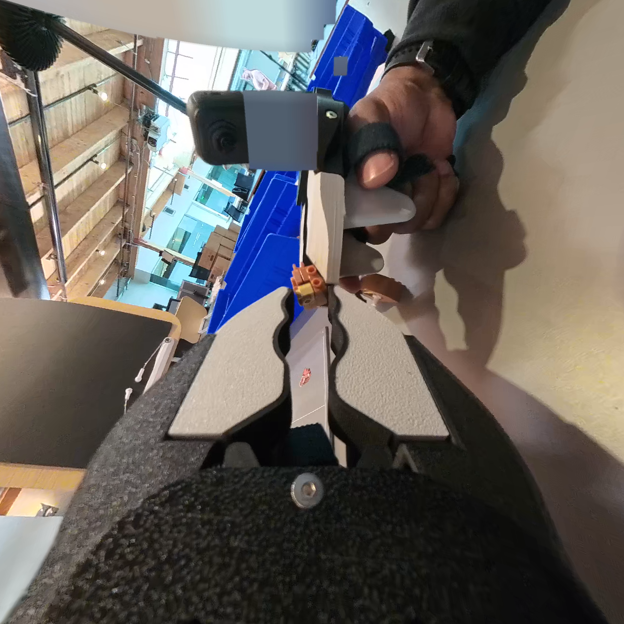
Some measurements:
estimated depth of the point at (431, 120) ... 18.9 cm.
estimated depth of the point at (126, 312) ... 56.8 cm.
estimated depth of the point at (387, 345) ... 8.9 cm.
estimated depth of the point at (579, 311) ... 12.1 cm.
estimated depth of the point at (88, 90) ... 392.3 cm.
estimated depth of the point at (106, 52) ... 111.1 cm.
